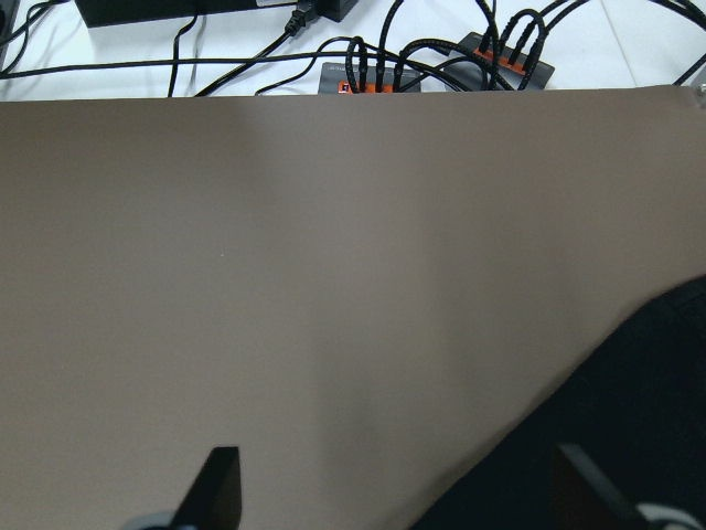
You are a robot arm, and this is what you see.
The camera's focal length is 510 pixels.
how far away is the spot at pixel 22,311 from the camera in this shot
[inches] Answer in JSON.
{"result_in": 11.5}
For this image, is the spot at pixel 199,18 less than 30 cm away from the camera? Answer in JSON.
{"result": false}
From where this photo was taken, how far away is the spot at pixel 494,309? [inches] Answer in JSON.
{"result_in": 12.0}
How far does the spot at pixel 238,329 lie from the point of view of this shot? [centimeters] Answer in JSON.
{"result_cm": 29.3}
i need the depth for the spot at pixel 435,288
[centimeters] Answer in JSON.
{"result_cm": 30.8}
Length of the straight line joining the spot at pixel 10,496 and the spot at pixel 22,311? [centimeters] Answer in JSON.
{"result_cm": 9.8}
